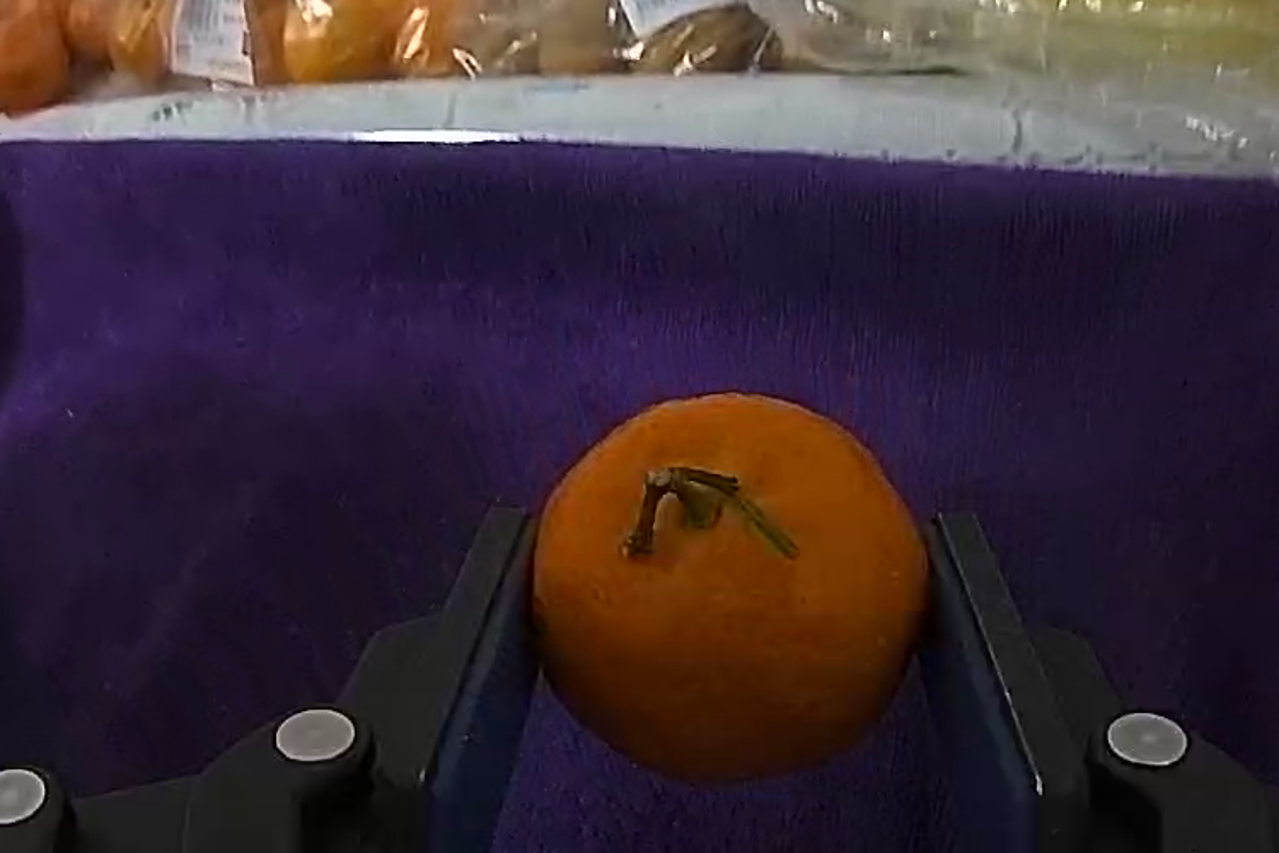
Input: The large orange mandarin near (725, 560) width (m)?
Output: around 0.039 m
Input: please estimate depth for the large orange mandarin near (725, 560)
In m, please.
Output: around 0.096 m
